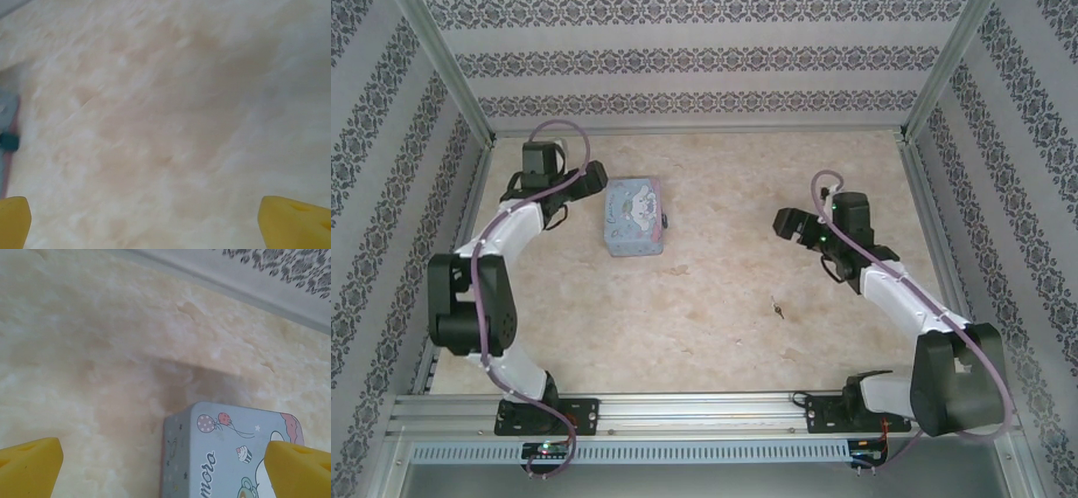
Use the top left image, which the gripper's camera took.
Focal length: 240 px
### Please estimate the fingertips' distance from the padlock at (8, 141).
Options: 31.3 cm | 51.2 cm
31.3 cm

